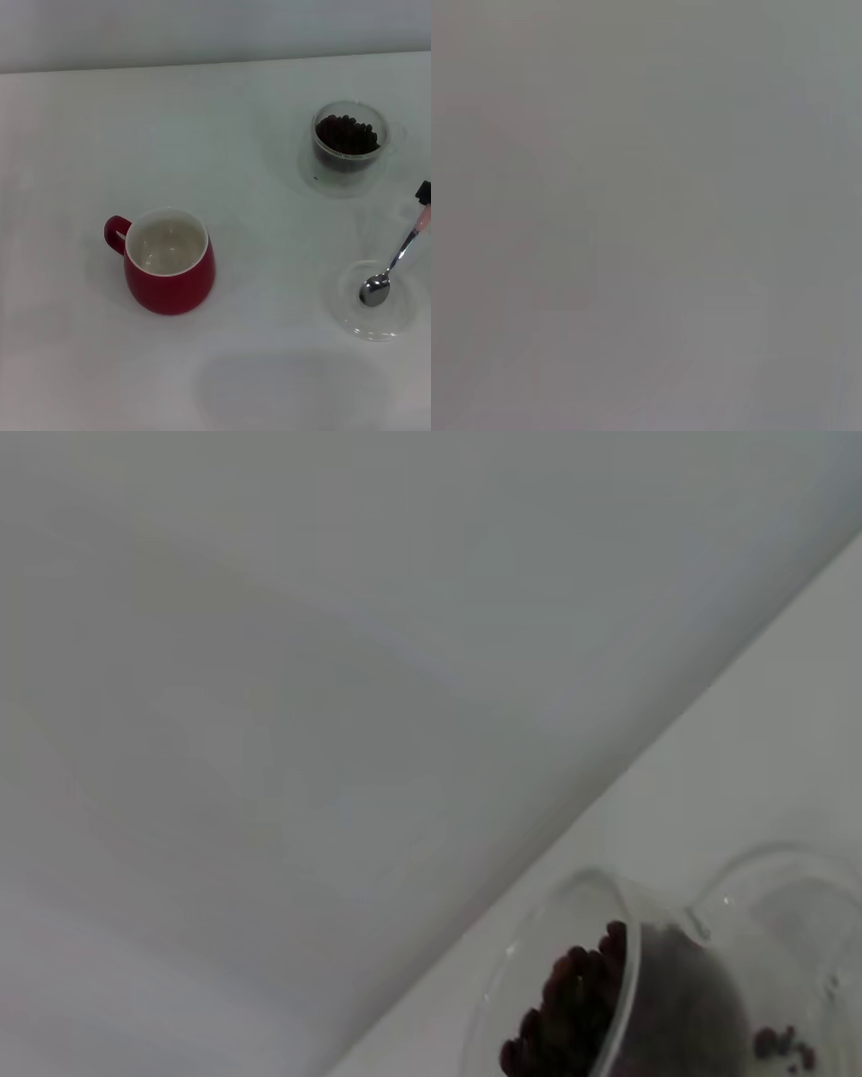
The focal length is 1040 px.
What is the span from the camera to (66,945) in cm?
61.2

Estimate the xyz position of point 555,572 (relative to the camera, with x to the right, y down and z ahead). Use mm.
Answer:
(52, -76, 433)

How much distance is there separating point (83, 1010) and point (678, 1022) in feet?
1.626

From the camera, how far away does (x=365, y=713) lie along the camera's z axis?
485mm

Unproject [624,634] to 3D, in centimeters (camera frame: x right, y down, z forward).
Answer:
(8.3, -5.2, 44.6)

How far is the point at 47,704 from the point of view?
1.644ft

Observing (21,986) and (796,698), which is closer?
(796,698)

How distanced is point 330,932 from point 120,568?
0.768ft

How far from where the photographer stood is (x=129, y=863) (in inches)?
22.17

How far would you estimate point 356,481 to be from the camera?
0.417 meters

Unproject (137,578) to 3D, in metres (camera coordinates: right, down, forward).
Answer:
(-0.125, -0.075, 0.454)

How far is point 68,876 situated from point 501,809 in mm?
242

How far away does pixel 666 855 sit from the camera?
38.6 cm

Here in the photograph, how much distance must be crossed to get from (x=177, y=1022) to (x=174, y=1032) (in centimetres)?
1.3

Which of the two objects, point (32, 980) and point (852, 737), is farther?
point (32, 980)

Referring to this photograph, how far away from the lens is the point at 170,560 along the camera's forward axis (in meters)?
0.446

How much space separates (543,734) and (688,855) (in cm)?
12.5

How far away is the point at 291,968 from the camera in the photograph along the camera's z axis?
60.6 centimetres

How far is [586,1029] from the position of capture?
10.76 inches

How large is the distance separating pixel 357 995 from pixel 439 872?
11.8 centimetres
